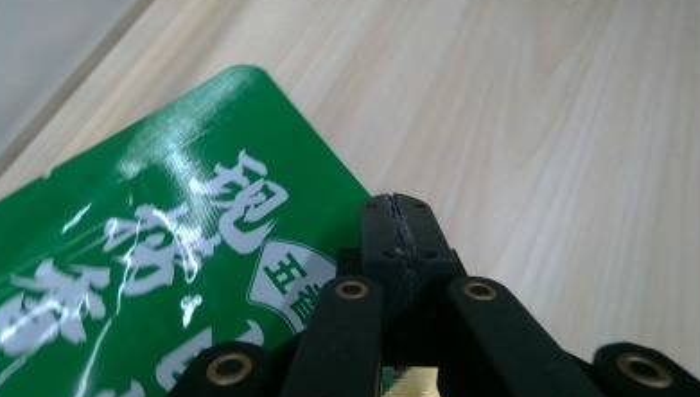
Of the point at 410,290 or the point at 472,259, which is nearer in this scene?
the point at 410,290

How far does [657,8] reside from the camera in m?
0.17

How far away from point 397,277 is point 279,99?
0.08 m

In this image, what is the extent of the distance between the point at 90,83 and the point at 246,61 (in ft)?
0.17

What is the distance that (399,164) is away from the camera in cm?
12.7

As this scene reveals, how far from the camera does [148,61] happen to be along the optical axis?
0.13 metres

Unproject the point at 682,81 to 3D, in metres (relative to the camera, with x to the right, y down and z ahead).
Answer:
(0.132, -0.046, 0.151)

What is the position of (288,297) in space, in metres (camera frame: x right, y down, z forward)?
(-0.017, 0.027, 0.108)

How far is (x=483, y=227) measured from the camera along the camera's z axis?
0.12 metres

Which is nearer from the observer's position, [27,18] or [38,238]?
[38,238]

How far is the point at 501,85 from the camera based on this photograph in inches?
5.62

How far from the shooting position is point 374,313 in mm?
65

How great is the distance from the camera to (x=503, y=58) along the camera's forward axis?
148mm

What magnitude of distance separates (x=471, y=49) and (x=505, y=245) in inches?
3.03

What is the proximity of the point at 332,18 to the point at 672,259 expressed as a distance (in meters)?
0.14

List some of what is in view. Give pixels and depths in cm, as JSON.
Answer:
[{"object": "green packet", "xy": [146, 284], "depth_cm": 10.6}]

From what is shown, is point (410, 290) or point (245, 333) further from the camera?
point (245, 333)

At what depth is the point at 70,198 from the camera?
0.11 m
